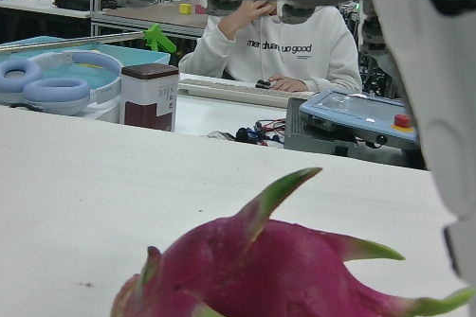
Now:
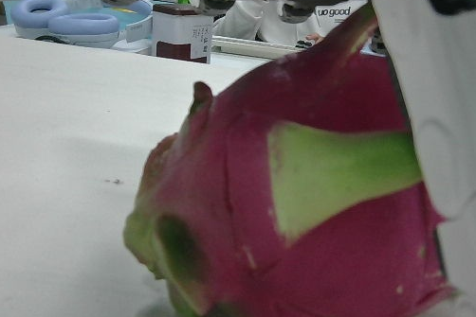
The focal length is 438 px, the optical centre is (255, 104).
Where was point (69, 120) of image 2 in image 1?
[47, 214]
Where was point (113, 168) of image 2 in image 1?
[86, 269]
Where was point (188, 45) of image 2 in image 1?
[154, 105]
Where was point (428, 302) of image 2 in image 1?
out of view
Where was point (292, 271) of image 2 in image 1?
out of view
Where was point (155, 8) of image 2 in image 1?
[123, 71]
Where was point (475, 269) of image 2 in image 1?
out of view
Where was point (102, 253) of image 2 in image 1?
out of view
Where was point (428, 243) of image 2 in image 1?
out of view
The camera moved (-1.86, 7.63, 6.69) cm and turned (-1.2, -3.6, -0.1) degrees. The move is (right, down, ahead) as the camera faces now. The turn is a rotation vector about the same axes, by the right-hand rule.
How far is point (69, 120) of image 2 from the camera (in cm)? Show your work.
Match in image 1: (47, 214)
Lens distortion: small
With the camera's turn undone = (47, 214) rotated by (1.2, 3.6, 0.1) degrees = (81, 201)
Shift in y = 201 − 120 = 81 px
Pixels from centre = 201 − 104 = 97 px
Depth = (focal length × move down − pixels from centre × move ahead) / shift = (438 × 7.63 − 97 × 6.69) / 81 = (3341.94 − 648.93) / 81 = 2693.01 / 81 = 33.2 cm
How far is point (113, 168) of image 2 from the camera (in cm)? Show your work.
Match in image 1: (86, 269)
Lens distortion: small
With the camera's turn undone = (86, 269) rotated by (1.2, 3.6, 0.1) degrees = (118, 255)
Shift in y = 255 − 168 = 87 px
Pixels from centre = 255 − 104 = 151 px
Depth = (focal length × move down − pixels from centre × move ahead) / shift = (438 × 7.63 − 151 × 6.69) / 87 = (3341.94 − 1010.19) / 87 = 2331.75 / 87 = 26.8 cm
